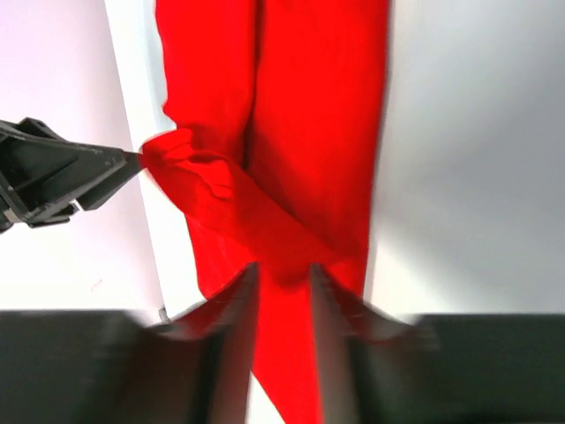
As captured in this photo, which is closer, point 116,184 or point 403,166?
point 403,166

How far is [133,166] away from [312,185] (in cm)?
17.8

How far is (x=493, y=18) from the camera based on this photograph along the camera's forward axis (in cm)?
12.7

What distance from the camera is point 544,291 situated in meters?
0.135

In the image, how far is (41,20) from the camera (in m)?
0.519

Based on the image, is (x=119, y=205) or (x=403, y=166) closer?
(x=403, y=166)

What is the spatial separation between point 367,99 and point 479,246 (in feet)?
0.285

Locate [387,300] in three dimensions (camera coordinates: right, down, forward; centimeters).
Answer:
(5.8, 5.3, 20.7)

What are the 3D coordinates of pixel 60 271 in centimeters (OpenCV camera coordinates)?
(-45.0, 11.5, 65.7)

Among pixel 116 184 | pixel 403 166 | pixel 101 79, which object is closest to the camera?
pixel 403 166

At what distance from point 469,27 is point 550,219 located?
0.081m

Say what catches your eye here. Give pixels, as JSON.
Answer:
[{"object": "shirt", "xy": [300, 106]}]

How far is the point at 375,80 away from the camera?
16.4cm

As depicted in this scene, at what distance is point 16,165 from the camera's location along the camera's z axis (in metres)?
0.278

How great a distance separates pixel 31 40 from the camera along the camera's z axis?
519 millimetres

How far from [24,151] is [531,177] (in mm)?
346

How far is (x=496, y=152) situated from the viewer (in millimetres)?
138

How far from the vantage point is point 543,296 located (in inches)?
5.36
